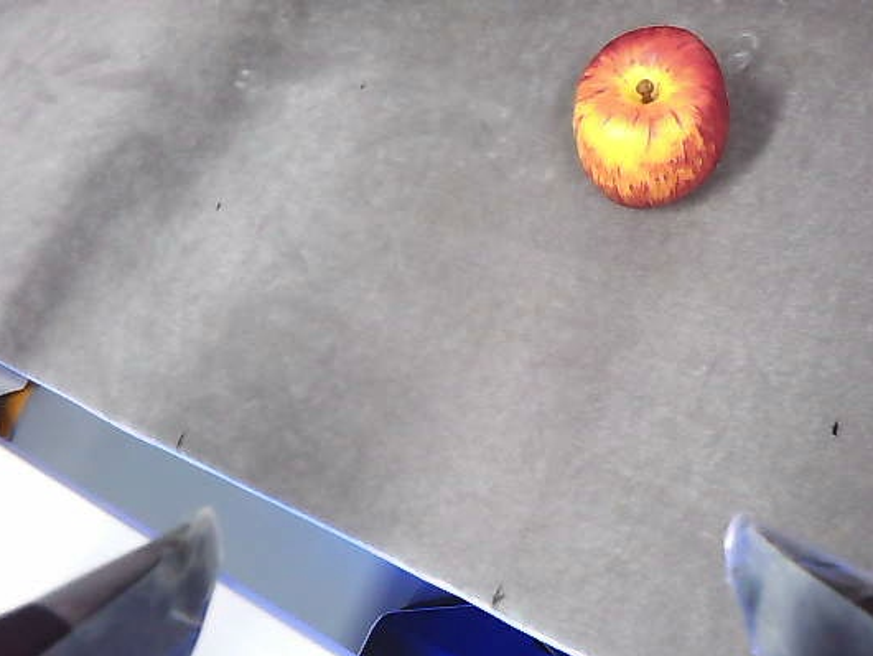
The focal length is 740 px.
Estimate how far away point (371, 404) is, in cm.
39.7
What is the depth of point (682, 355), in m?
0.34
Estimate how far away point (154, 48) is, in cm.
56.7
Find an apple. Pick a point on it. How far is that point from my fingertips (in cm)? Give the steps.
Where the fingertips would meet: at (478, 536), depth ≈ 13.4 cm
Apple: at (651, 112), depth ≈ 31.5 cm
Forward = object depth - fingertip depth = 31.5 - 13.4 = 18.1 cm
Right of the fingertips ≈ 7.3 cm
Down from the fingertips ≈ -14.4 cm
Distance = √(forward² + right² + down²) = √(18.1² + 7.3² + (-14.4)²) = 24.3 cm
